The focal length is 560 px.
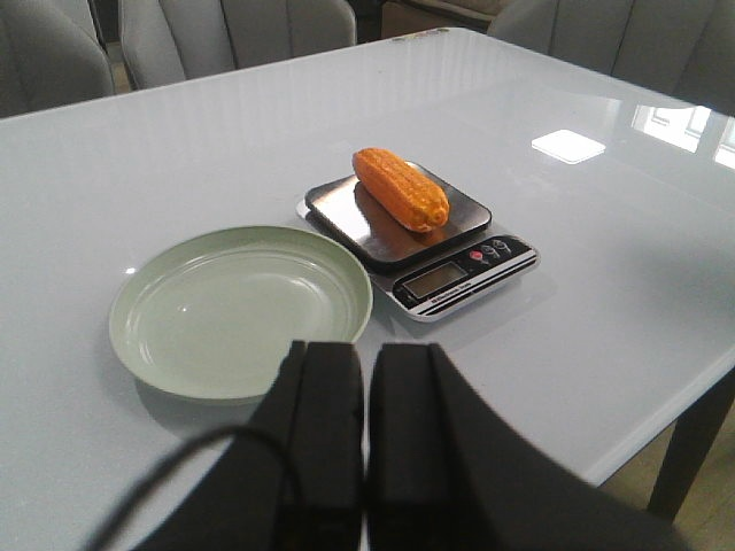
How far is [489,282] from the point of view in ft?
1.51

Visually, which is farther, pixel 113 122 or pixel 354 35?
pixel 354 35

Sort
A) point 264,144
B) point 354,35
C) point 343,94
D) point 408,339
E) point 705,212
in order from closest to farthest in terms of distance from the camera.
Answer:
1. point 408,339
2. point 705,212
3. point 264,144
4. point 343,94
5. point 354,35

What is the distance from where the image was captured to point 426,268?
0.47m

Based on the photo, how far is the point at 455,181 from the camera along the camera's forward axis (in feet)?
2.11

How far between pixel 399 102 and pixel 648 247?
16.47 inches

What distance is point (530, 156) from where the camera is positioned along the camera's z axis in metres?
0.69

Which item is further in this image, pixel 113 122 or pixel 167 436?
pixel 113 122

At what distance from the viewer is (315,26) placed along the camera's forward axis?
118.4 centimetres

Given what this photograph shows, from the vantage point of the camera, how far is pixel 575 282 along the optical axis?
0.50 m

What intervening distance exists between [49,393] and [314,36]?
3.196ft

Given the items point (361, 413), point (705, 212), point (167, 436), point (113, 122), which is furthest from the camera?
point (113, 122)

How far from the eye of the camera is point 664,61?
102.9cm

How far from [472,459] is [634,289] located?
1.552 feet

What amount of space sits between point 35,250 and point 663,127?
762mm

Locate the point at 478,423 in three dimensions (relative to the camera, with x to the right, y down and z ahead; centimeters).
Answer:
(1.6, 2.5, 8.2)

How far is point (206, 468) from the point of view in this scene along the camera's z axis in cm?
34.8

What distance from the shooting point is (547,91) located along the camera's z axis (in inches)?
34.17

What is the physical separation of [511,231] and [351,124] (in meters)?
0.30

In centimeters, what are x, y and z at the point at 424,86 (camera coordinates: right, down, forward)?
(8.7, -25.5, 88.0)

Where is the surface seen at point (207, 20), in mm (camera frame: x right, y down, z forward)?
(-323, -461, 1138)

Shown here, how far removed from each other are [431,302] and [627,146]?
429 millimetres

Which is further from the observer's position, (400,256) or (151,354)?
(400,256)
